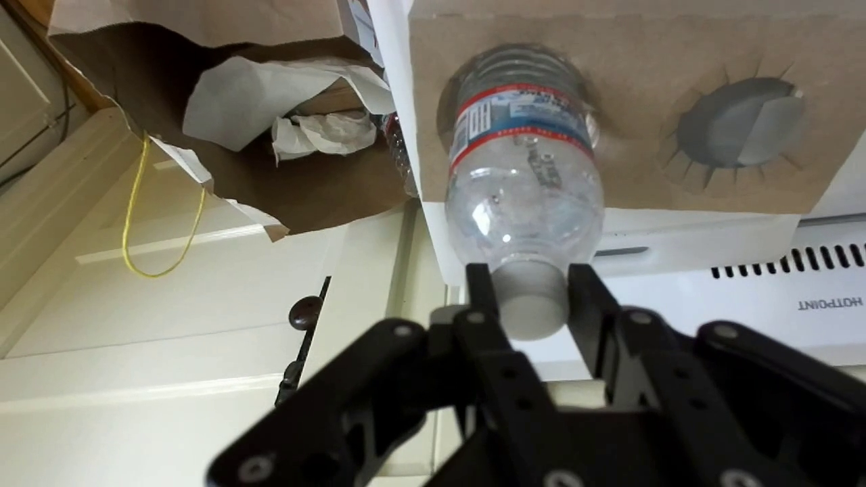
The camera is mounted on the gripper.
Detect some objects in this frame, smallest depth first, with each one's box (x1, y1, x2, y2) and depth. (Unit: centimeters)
- brown paper bag: [409, 0, 866, 213]; 22.5 cm
- white Hotpoint appliance: [369, 0, 866, 381]; 41.2 cm
- brown paper bag: [49, 0, 407, 239]; 47.3 cm
- crumpled white paper: [183, 57, 395, 151]; 54.3 cm
- crumpled white paper: [272, 112, 377, 162]; 60.1 cm
- white cabinet: [0, 111, 425, 487]; 82.4 cm

